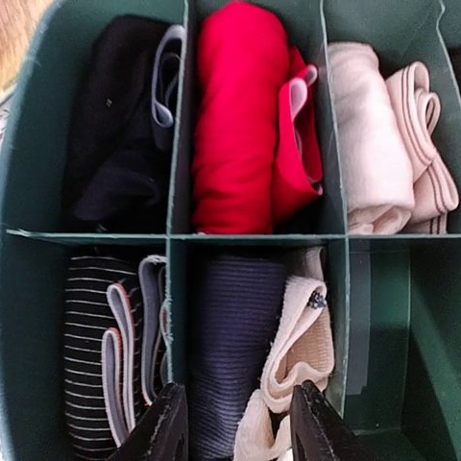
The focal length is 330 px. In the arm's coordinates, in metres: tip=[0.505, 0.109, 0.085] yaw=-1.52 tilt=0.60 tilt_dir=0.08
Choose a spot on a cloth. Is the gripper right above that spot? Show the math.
Cloth: at (377, 172)
Going straight down, the gripper lands at: (240, 378)
Error right in the image ≈ 0.055 m
Error up in the image ≈ 0.075 m
Image right, in the arm's axes = (cos(yaw), sin(yaw)) = (cos(-1.52), sin(-1.52)) = (0.051, -0.999)
Image up, in the arm's axes = (-sin(yaw), cos(yaw)) = (0.999, 0.051)
Move = error right * image right + error up * image up = 0.055 * (0.051, -0.999) + 0.075 * (0.999, 0.051) = (0.078, -0.051) m
Goal = tip + move = (0.505, 0.109) + (0.078, -0.051) = (0.583, 0.058) m
Length of the move = sqrt(0.078^2 + (-0.051)^2) = 0.093 m
Lined up (within 0.02 m)? 0.093 >= 0.02, so no
